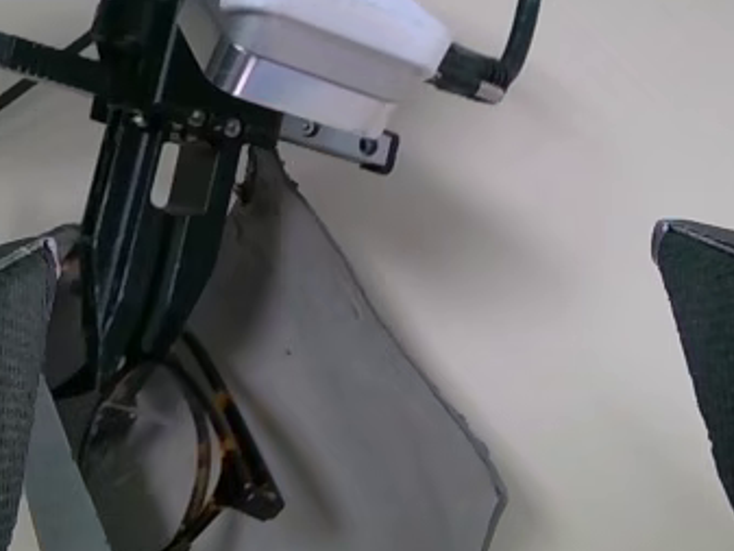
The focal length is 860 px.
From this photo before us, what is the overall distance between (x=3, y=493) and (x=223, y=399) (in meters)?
0.183

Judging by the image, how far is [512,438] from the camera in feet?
0.860

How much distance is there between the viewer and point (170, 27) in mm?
205

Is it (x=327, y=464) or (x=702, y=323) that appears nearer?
(x=702, y=323)

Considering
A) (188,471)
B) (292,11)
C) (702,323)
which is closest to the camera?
(702,323)

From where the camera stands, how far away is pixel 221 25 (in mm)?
163

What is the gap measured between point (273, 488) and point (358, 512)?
25 mm

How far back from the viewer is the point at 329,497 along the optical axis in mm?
241

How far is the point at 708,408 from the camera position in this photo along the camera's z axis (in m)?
0.097

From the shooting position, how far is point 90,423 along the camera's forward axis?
0.231 metres

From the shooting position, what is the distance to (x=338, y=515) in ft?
0.778

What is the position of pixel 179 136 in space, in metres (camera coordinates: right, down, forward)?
(-0.048, -0.036, 0.218)

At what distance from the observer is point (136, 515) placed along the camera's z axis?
0.766 feet

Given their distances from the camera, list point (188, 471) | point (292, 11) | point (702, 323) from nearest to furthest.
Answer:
1. point (702, 323)
2. point (292, 11)
3. point (188, 471)

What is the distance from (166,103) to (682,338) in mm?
145

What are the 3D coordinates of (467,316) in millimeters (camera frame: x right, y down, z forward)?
(33, 14, 293)

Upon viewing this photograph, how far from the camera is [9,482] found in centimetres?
8.2

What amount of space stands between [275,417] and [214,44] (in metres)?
0.128

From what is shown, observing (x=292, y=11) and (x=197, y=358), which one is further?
(x=197, y=358)

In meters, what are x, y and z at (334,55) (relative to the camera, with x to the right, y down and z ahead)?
(-0.006, -0.043, 0.167)

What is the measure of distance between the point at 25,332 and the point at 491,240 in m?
0.247

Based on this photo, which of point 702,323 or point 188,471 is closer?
point 702,323

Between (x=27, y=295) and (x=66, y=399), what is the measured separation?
15.2cm
